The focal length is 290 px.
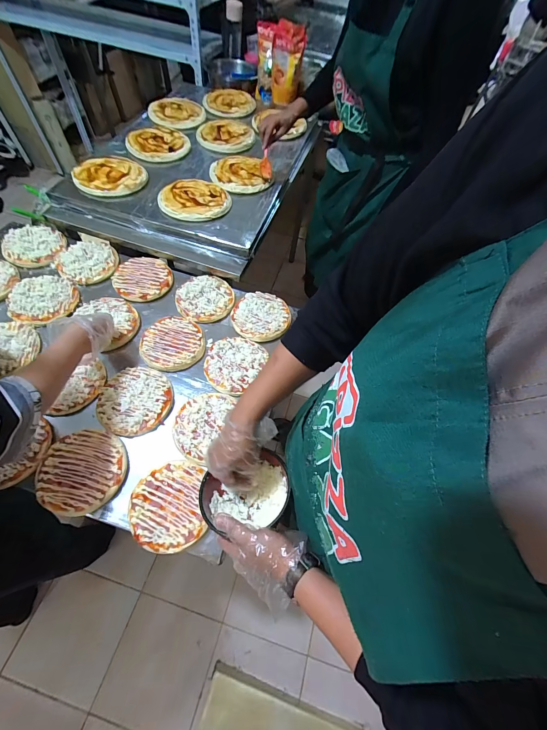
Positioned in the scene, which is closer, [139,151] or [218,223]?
[218,223]

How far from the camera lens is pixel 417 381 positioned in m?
0.18

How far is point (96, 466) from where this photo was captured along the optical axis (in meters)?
0.55

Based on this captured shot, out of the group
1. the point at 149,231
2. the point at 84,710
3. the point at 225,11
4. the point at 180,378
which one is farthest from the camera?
the point at 225,11

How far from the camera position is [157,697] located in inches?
36.98

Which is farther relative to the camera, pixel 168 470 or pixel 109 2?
pixel 109 2

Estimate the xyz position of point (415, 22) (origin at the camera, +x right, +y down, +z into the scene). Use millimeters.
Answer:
(301, -723, 621)

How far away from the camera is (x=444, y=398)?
168 millimetres

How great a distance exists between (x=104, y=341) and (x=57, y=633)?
1149 millimetres

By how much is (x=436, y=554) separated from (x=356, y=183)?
3.401 feet

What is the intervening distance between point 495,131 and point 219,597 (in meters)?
1.37

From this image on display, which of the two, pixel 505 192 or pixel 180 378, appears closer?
pixel 505 192

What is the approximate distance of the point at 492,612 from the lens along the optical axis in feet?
0.46

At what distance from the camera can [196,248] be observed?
824 mm

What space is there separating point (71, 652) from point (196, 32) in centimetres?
277.2

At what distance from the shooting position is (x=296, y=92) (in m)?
1.29

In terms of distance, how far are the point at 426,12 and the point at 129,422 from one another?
1027 millimetres

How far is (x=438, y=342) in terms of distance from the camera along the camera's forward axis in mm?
172

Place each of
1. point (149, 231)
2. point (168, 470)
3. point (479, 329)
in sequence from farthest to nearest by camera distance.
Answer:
point (149, 231) > point (168, 470) > point (479, 329)

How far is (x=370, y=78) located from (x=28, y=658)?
6.434 ft

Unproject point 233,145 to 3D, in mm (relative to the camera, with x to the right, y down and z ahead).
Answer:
(-144, -787, 1056)

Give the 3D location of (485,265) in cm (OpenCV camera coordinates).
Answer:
(12.7, -5.9, 17.6)

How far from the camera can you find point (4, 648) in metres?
0.96
